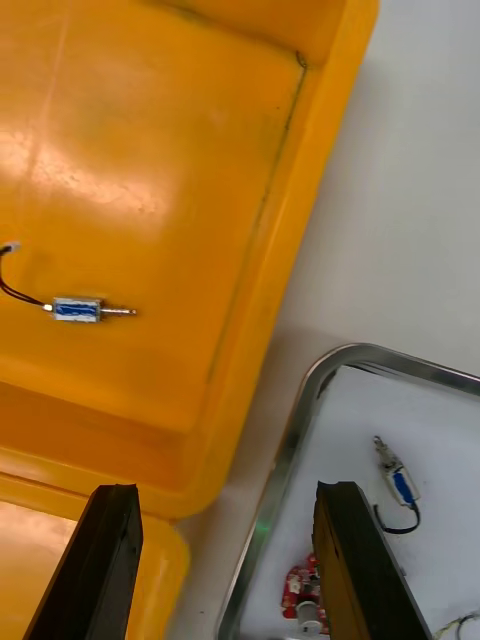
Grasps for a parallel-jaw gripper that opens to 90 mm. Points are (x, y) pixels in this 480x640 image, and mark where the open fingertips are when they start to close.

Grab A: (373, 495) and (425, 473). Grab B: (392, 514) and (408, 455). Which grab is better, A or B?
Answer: A

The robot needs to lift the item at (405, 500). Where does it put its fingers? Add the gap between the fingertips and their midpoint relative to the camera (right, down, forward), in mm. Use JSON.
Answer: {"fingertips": [[374, 493], [423, 471]], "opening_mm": 39, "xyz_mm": [124, 127, 288]}

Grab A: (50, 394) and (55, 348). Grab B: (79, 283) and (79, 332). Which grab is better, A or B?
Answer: B

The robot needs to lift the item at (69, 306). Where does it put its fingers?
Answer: [[80, 280], [82, 335]]

